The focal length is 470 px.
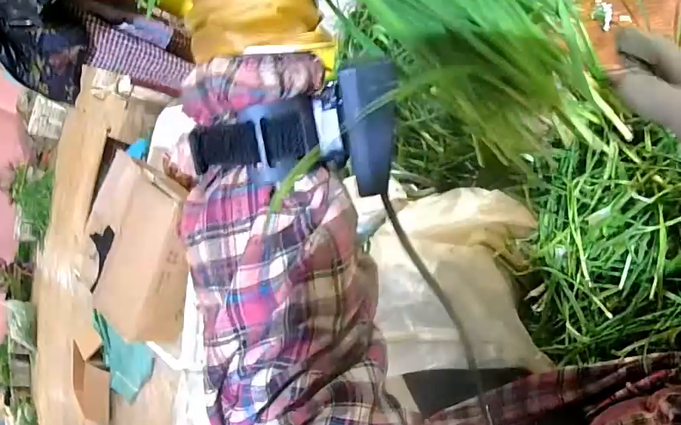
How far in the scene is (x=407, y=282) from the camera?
50.1 cm

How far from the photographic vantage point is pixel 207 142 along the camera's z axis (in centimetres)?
21.8

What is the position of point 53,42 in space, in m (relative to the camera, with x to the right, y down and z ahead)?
(-0.572, -0.290, 0.736)

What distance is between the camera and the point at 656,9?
454 mm

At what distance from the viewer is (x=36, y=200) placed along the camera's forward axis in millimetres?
4455

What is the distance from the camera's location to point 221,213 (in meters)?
0.21

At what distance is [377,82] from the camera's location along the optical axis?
0.23m

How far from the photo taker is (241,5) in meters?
0.20

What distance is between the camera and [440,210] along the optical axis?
59.1 centimetres

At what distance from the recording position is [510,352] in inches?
17.91
